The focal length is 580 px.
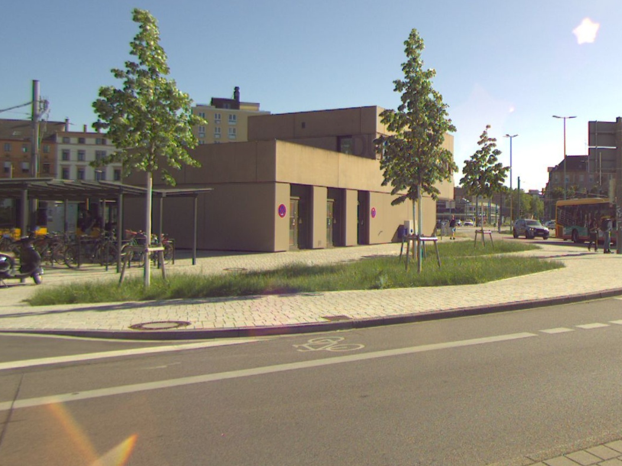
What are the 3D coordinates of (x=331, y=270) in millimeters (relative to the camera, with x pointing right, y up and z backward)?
(562, -958, -15556)

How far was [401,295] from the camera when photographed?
10285 millimetres

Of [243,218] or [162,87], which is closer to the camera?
[162,87]

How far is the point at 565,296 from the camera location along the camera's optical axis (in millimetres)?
10165

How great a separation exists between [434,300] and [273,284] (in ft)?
14.0

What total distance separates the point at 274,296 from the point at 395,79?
672 cm

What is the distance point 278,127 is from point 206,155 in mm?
9827

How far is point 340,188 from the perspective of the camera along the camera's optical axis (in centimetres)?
2976

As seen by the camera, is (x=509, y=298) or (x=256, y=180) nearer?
(x=509, y=298)

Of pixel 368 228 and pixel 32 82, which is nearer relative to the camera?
pixel 32 82

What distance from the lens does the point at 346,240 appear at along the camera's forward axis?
98.8ft

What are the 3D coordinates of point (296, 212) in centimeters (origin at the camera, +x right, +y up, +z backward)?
(-61, 91, -2705)

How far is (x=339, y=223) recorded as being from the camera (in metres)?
30.0

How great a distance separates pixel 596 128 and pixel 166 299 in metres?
22.3

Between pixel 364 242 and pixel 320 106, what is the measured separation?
944 cm

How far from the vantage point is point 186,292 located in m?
12.3

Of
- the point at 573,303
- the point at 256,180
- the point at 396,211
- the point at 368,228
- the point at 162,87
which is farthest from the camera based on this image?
the point at 396,211

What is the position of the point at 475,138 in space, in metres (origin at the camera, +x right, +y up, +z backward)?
(7.85, 4.33, -26.95)

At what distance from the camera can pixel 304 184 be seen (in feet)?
89.7

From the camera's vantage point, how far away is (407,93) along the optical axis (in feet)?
45.8

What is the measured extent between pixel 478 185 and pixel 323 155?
752 centimetres

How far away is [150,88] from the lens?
43.3 ft

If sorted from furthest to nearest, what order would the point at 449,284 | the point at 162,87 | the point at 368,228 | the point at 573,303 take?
the point at 368,228
the point at 162,87
the point at 449,284
the point at 573,303
